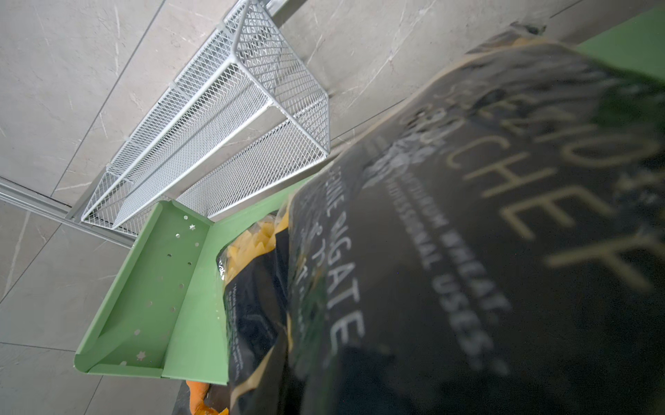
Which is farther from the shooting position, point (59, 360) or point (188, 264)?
point (59, 360)

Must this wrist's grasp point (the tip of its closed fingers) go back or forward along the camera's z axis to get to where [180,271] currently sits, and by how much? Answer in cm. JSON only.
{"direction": "forward", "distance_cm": 23.3}

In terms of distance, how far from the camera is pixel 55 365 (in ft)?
1.813

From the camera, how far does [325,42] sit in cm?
28.0

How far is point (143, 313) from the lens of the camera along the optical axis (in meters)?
0.278

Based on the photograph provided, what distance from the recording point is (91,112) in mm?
380

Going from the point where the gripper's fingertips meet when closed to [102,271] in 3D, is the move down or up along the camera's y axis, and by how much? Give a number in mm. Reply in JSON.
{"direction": "down", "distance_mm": 122}

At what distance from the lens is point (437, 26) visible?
0.261 metres

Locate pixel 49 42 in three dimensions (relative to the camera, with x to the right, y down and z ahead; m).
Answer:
(-0.346, -0.200, 0.299)

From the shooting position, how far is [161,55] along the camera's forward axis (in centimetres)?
30.3

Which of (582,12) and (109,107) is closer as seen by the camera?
(582,12)

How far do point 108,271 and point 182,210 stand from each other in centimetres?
54.9

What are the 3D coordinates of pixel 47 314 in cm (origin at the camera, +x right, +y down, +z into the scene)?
(-65.7, 24.3, 56.3)

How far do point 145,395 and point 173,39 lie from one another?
2.830 ft

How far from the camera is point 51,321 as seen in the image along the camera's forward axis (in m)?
0.565

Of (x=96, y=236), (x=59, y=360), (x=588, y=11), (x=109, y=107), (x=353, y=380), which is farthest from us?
(x=96, y=236)

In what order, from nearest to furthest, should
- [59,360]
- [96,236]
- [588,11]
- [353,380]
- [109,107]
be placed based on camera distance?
[353,380] < [588,11] < [109,107] < [59,360] < [96,236]

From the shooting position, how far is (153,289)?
0.293 metres

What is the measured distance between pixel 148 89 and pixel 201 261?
0.250m

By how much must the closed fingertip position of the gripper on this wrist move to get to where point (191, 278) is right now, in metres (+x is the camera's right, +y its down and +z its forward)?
(-0.182, 0.046, 0.243)

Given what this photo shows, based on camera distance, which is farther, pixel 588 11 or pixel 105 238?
pixel 105 238

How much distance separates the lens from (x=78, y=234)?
64.2 cm

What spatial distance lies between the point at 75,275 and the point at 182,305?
0.550 meters

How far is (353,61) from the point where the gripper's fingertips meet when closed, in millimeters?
303

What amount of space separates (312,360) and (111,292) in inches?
11.94

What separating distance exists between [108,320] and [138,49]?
12.13 inches

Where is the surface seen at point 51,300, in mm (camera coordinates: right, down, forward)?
(-660, 216, 573)
